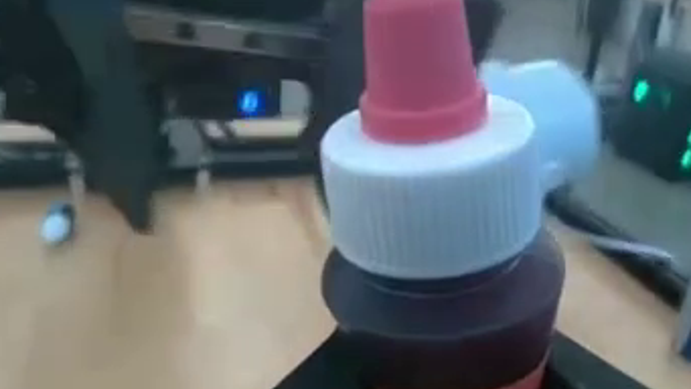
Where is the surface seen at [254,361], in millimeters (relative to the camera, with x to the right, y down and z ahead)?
(-52, 96, 376)

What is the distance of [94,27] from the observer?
0.185 m

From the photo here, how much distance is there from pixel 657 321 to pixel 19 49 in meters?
0.418

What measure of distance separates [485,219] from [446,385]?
2.2 cm

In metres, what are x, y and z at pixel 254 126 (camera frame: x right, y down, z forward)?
(-0.093, -0.069, 0.705)

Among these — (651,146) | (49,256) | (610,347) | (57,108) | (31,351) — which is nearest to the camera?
(57,108)

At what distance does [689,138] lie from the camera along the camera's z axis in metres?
3.049

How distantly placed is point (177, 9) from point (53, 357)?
253 millimetres

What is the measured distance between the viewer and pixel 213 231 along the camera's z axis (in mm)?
522

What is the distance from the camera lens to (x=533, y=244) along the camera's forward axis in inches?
3.36

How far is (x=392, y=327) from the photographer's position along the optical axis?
3.18 inches

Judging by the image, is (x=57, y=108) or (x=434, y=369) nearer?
(x=434, y=369)

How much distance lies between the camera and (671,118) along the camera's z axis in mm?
3088

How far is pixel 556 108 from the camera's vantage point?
438mm

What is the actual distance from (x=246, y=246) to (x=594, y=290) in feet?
0.866

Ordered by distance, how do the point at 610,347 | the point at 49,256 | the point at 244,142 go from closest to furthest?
the point at 610,347, the point at 49,256, the point at 244,142

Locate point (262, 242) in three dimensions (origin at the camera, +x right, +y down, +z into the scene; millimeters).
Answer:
(-63, 38, 513)

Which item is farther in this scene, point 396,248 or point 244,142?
point 244,142

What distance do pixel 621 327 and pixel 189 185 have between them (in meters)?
0.382

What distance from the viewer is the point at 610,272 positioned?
505mm

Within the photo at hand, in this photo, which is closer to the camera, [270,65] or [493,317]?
[493,317]

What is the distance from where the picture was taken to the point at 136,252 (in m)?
0.484

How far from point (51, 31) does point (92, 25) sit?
0.012 m
